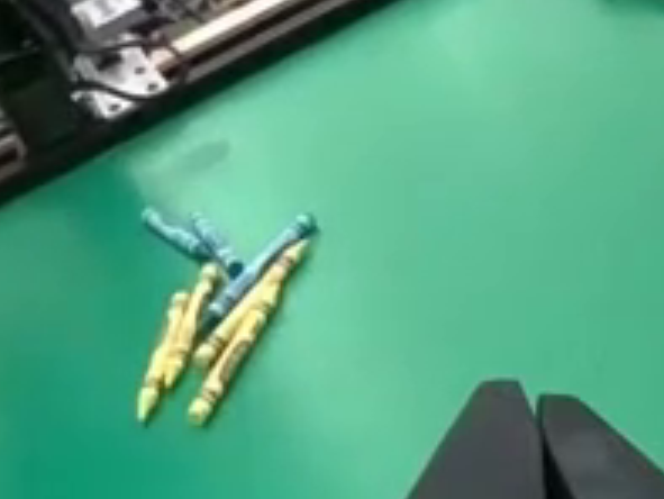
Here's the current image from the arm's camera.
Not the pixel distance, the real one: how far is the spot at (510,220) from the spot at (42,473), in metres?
0.24
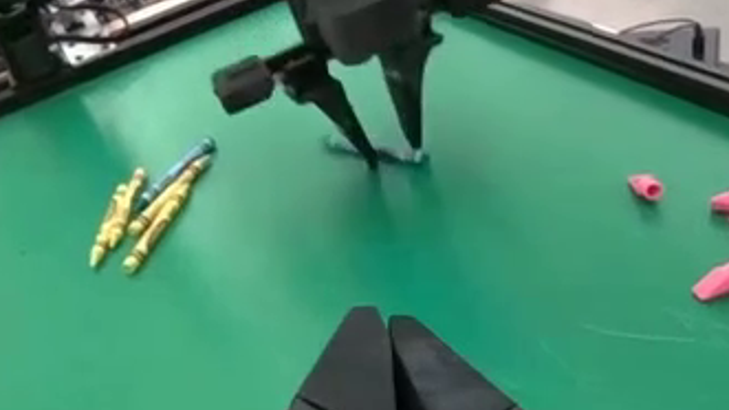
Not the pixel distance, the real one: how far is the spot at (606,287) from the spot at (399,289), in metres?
0.11
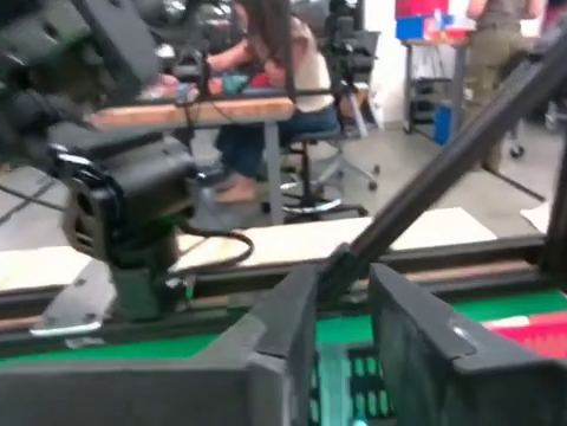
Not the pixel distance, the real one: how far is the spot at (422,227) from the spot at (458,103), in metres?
2.74
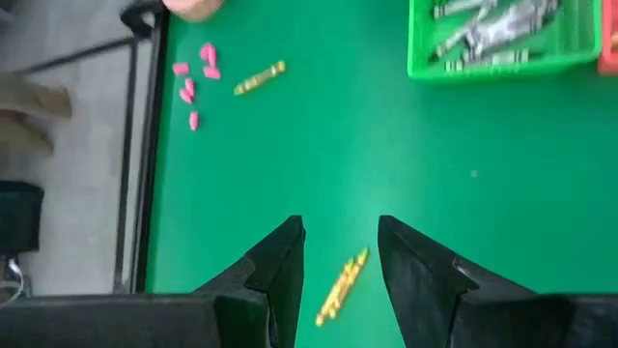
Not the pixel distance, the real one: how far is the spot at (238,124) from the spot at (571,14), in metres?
0.41
